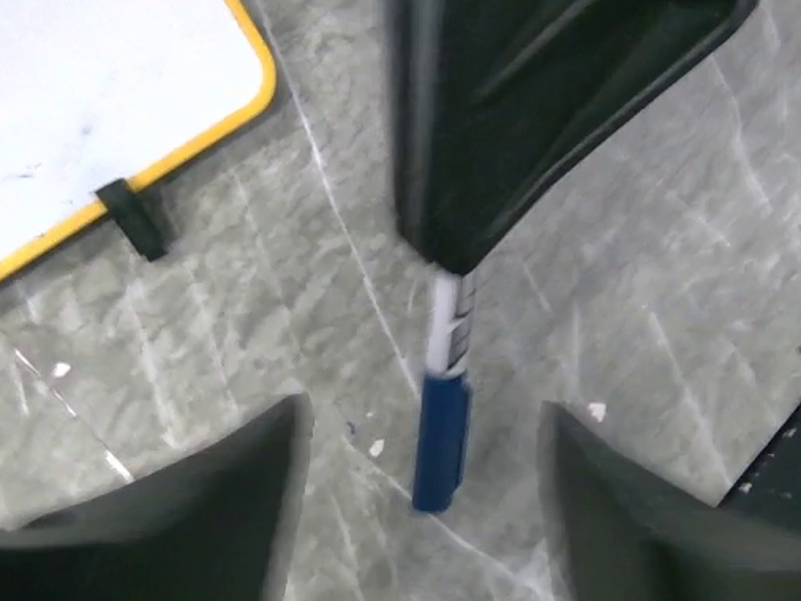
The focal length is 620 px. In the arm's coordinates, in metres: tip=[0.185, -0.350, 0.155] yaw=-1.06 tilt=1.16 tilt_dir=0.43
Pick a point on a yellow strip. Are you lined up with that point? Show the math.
Yellow strip: pixel (38, 245)
Going straight down, the gripper lands at: (423, 415)
Gap right in the picture ≈ -0.148 m
Gap up in the picture ≈ 0.081 m
Picture right, in the arm's axes = (cos(yaw), sin(yaw)) = (cos(-1.06), sin(-1.06)) = (0.489, -0.872)
Picture up, in the arm's axes = (-sin(yaw), cos(yaw)) = (0.872, 0.489)
Move = gap right × picture right + gap up × picture up = -0.148 × (0.489, -0.872) + 0.081 × (0.872, 0.489) = (-0.002, 0.169) m
Goal = tip + move = (0.185, -0.350) + (-0.002, 0.169) = (0.183, -0.181) m
Length of the move = √((-0.002)² + 0.169²) = 0.169 m
Lined up (within 0.02 m)? 0.169 ≥ 0.02, so no
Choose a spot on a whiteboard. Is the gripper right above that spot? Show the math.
Whiteboard: pixel (98, 68)
Going straight down, the gripper lands at: (423, 415)
Gap right in the picture ≈ -0.124 m
Gap up in the picture ≈ 0.146 m
Picture right, in the arm's axes = (cos(yaw), sin(yaw)) = (cos(-1.06), sin(-1.06)) = (0.489, -0.872)
Picture up, in the arm's axes = (-sin(yaw), cos(yaw)) = (0.872, 0.489)
Move = gap right × picture right + gap up × picture up = -0.124 × (0.489, -0.872) + 0.146 × (0.872, 0.489) = (0.067, 0.180) m
Goal = tip + move = (0.185, -0.350) + (0.067, 0.180) = (0.252, -0.170) m
Length of the move = √(0.067² + 0.180²) = 0.192 m
Lined up (within 0.02 m)? 0.192 ≥ 0.02, so no
